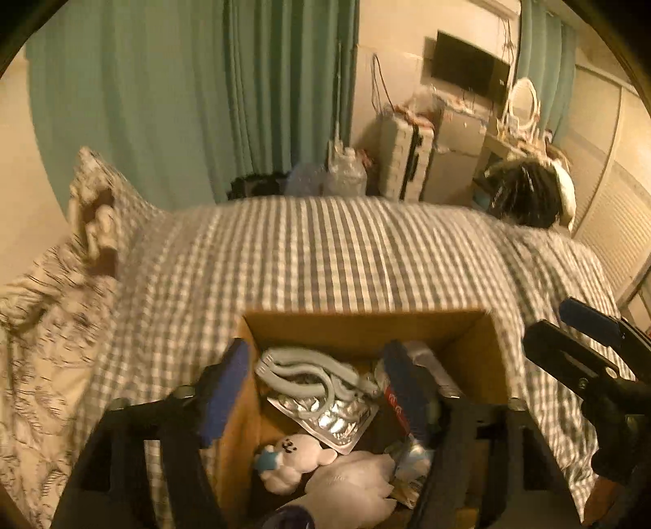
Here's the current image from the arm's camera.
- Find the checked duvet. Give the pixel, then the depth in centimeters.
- (346, 252), 35.7 centimeters
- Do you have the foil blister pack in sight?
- Yes
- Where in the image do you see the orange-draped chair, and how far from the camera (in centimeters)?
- I can't spot any orange-draped chair.
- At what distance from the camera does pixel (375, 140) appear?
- 173.9 centimeters or so.
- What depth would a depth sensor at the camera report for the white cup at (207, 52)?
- I can't find the white cup in this picture.
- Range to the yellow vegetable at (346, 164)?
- The camera can't see the yellow vegetable from here.
